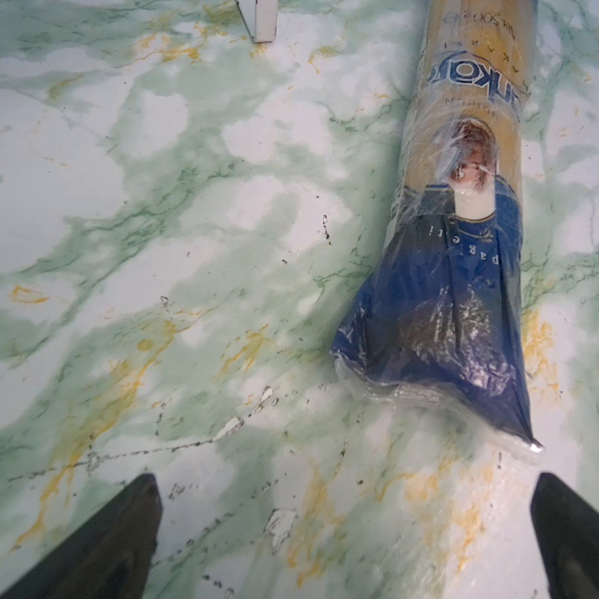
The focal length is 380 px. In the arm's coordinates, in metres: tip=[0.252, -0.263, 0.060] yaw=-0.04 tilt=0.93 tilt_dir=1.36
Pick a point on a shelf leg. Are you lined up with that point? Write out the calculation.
Shelf leg: at (259, 1)
Spot straight below the gripper: (310, 487)
Offset right in the image ≈ -0.038 m
Offset up in the image ≈ 0.202 m
Image right, in the arm's axes = (cos(yaw), sin(yaw)) = (cos(-0.04), sin(-0.04)) = (0.999, -0.040)
Image up, in the arm's axes = (-sin(yaw), cos(yaw)) = (0.040, 0.999)
Move = offset right × image right + offset up × image up = -0.038 × (0.999, -0.040) + 0.202 × (0.040, 0.999) = (-0.030, 0.203) m
New position = tip + move = (0.252, -0.263) + (-0.030, 0.203) = (0.222, -0.060) m
Length of the move = √((-0.030)² + 0.203²) = 0.205 m
Lined up (within 0.02 m)? 0.205 ≥ 0.02, so no
